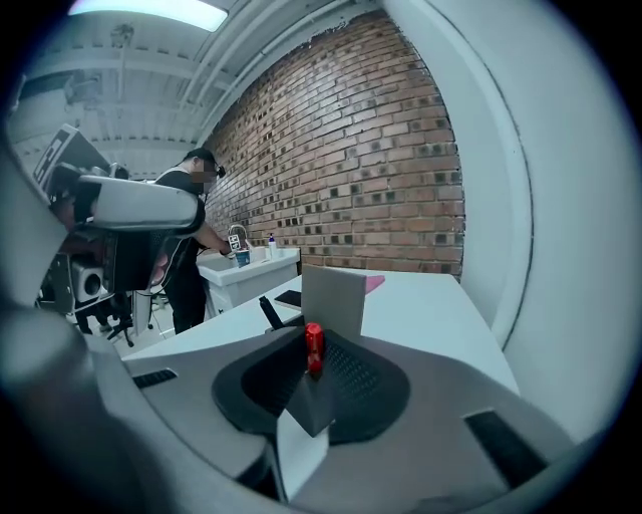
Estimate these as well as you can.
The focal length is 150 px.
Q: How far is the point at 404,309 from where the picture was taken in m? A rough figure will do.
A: 0.33 m.
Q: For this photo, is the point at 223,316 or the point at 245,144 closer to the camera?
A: The point at 223,316.
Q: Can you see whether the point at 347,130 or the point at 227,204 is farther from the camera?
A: The point at 227,204.
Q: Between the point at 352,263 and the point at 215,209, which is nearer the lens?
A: The point at 352,263.
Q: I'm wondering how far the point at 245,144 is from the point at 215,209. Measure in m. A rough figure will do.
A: 0.94 m.
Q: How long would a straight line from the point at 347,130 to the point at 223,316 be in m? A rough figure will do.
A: 0.93 m.
